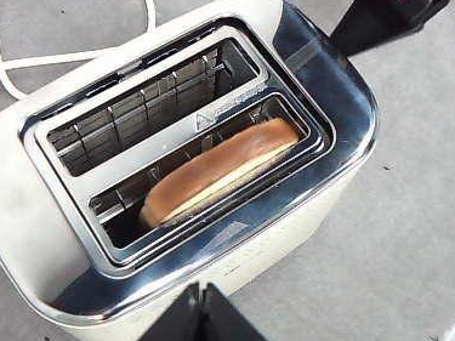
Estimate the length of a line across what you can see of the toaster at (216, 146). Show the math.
Physical span ≈ 25.1 cm
Endpoints: (2, 263), (354, 71)
Apparent span = √((354 - 2)² + (263 - 71)²) = 401 px
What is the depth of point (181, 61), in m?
0.371
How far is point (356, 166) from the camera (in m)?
0.345
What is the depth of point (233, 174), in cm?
30.6
